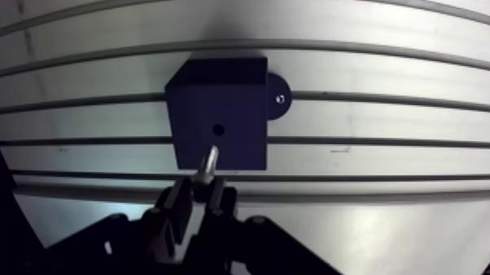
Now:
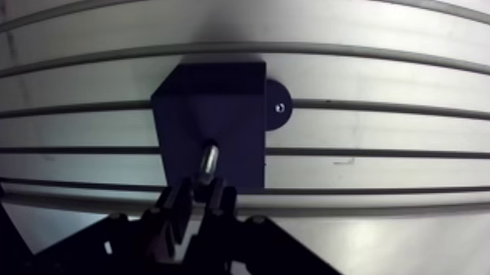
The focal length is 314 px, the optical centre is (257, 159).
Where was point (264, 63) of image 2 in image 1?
[265, 59]
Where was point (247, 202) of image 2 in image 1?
[249, 189]
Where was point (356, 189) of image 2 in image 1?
[352, 177]
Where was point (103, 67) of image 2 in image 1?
[117, 63]
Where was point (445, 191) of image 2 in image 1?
[438, 179]
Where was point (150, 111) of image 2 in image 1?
[164, 103]
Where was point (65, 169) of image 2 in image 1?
[78, 160]
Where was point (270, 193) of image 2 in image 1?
[271, 180]
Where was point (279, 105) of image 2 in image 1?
[279, 96]
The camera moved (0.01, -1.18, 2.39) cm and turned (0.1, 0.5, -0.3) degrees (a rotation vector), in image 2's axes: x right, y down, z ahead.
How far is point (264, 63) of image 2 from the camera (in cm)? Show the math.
Same point in image 1: (265, 59)
Lens distortion: small
Without the rotation = (265, 59) rotated by (-0.1, -0.5, 0.3) degrees = (263, 60)
Disparity in y = 60 - 63 = -3 px, too small to triangulate
Estimated depth: about 24.1 cm
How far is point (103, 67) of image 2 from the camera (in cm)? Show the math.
Same point in image 1: (117, 63)
Lens distortion: too large to triangulate
Estimated depth: about 24.9 cm
